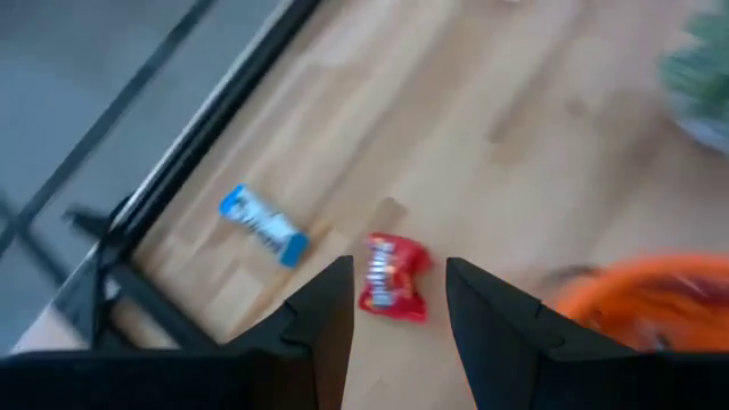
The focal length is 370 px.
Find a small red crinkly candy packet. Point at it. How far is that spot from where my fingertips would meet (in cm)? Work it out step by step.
Where the fingertips would meet: pixel (402, 273), depth ≈ 11.0 cm
Small red crinkly candy packet: pixel (393, 273), depth ≈ 30.2 cm
Forward = object depth - fingertip depth = 30.2 - 11.0 = 19.2 cm
Right of the fingertips ≈ 1.1 cm
Down from the fingertips ≈ 3.4 cm
Distance = sqrt(forward^2 + right^2 + down^2) = sqrt(19.2^2 + 1.1^2 + 3.4^2) = 19.5 cm
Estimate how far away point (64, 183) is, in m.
1.452
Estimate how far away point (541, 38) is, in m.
0.349
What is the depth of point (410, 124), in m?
0.354
